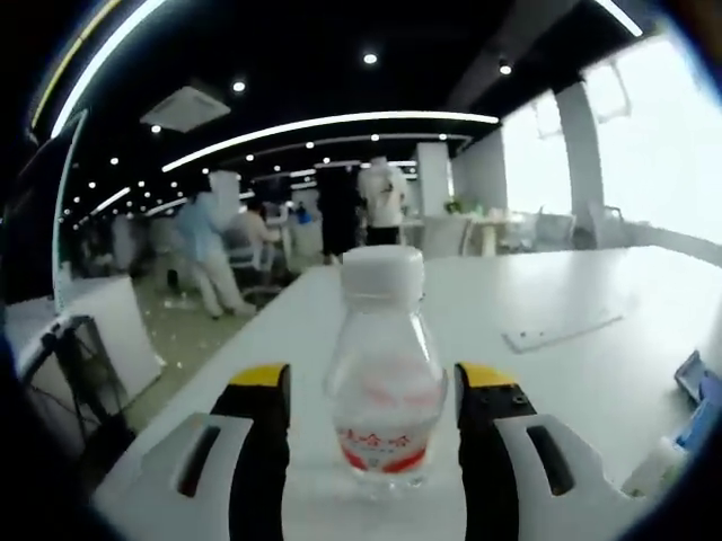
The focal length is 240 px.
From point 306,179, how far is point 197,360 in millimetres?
4618

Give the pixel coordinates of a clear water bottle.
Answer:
[384,383]

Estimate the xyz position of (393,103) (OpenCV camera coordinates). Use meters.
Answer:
(0.383, -2.772, 3.439)

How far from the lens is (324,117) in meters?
3.401

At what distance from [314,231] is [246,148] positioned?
2.412 meters

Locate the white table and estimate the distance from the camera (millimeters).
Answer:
(564, 282), 484 millimeters

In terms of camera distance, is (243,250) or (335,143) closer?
(243,250)

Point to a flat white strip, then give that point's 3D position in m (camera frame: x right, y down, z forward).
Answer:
(561, 330), at (0.308, 0.108, 0.285)

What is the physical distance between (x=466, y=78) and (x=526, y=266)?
3424 mm

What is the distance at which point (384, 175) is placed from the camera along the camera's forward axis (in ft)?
7.645

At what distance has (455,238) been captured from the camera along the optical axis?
1521 millimetres

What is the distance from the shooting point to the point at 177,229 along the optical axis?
6.085 feet

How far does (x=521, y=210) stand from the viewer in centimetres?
343.2

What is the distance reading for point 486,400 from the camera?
0.070 meters

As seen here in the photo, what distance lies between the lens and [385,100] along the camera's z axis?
3.352 m

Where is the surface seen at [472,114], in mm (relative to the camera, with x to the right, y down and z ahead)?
(1731, -2563, 3245)

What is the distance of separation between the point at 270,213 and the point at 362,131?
9.514 ft

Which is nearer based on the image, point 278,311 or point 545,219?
point 278,311

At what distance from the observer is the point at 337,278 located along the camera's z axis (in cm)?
71.3

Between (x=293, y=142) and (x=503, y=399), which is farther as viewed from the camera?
(x=293, y=142)
